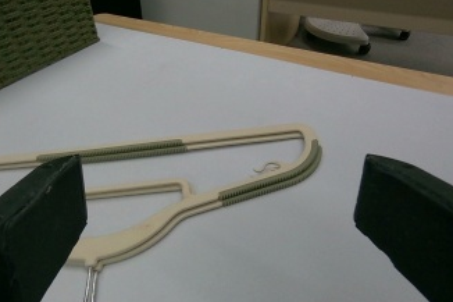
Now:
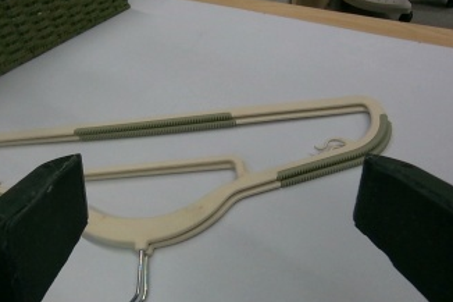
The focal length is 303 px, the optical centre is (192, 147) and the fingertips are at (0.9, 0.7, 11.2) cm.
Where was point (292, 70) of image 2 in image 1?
[241, 100]
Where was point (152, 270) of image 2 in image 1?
[99, 285]
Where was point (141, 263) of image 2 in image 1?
[89, 279]
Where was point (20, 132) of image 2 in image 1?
out of view
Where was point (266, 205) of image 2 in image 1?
[209, 222]
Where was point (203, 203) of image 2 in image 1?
[150, 222]
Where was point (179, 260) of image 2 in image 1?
[127, 275]
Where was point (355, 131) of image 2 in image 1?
[290, 155]
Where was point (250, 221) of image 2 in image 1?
[192, 238]
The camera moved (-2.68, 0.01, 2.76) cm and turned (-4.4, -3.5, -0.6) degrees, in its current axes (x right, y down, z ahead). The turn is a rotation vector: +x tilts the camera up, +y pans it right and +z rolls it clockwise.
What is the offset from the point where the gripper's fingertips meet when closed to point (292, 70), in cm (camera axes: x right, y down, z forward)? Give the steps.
Match in image 1: (241, 100)
Lens distortion: small
Without the rotation = (241, 100) rotated by (4.4, 3.5, 0.6) degrees = (262, 76)
Parallax in x = 262 - 292 = -30 px
Pixels from centre = 262 - 192 = 70 px
Depth = (focal length * move right - pixels from centre * move ahead) / parallax = (303 * (-2.68) - 70 * 2.76) / (-30) = (-812.04 - 193.2) / (-30) = -1005.24 / (-30) = 33.5 cm
Right of the camera = (x - centre x) * depth / focal length = (292 - 192) * 33.5 / 303 = 11.1 cm
Down from the camera = (y - centre y) * depth / focal length = (70 - 147) * 33.5 / 303 = -8.5 cm
Offset = (right, down, depth) - fingertips = (11.1, -8.5, 33.5) - (0.9, 0.7, 11.2) = (10.2, -9.2, 22.3) cm
Would closing now pinch that exact spot? no
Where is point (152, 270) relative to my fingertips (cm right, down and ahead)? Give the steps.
Match in image 1: (99, 285)
Lens distortion: small
Without the rotation = (99, 285) rotated by (4.4, 3.5, 0.6) degrees = (120, 255)
Parallax in x = 120 - 152 = -32 px
Pixels from centre = 120 - 192 = -72 px
Depth = (focal length * move right - pixels from centre * move ahead) / parallax = (303 * (-2.68) - (-72) * 2.76) / (-32) = (-812.04 - (-198.72)) / (-32) = -613.32 / (-32) = 19.2 cm
Right of the camera = (x - centre x) * depth / focal length = (152 - 192) * 19.2 / 303 = -2.5 cm
Down from the camera = (y - centre y) * depth / focal length = (270 - 147) * 19.2 / 303 = 7.8 cm
Offset = (right, down, depth) - fingertips = (-2.5, 7.8, 19.2) - (0.9, 0.7, 11.2) = (-3.4, 7.1, 8.0) cm
Would closing now pinch that exact spot? no
